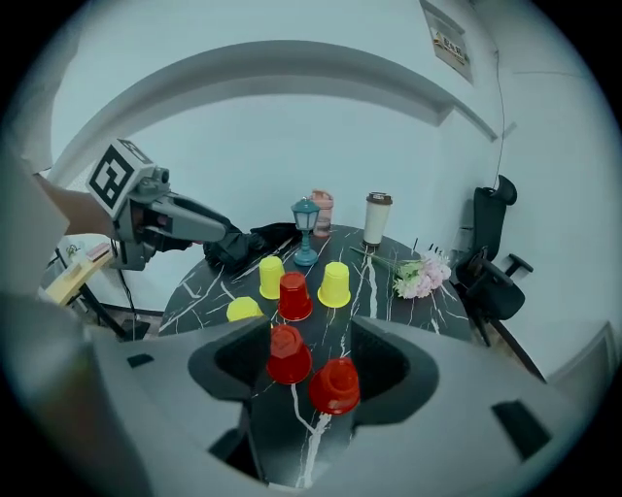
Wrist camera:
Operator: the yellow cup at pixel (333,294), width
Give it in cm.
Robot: approximately 5.5 centimeters
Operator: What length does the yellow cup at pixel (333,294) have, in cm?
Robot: approximately 9.5 centimeters
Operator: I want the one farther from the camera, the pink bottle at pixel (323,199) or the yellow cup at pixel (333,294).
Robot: the pink bottle
